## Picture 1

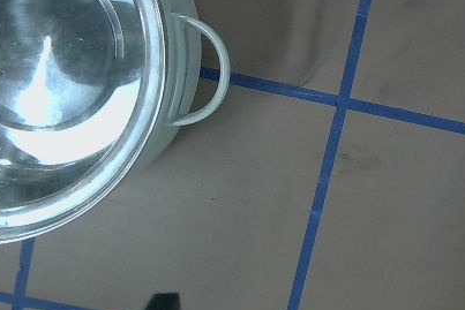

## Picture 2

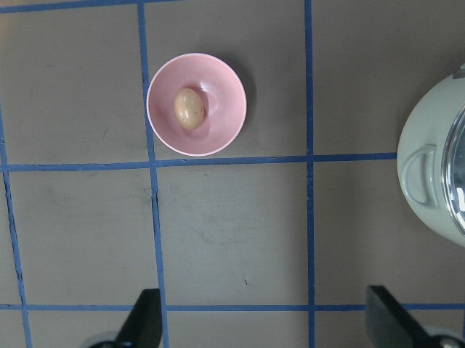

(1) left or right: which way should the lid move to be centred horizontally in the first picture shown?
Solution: right
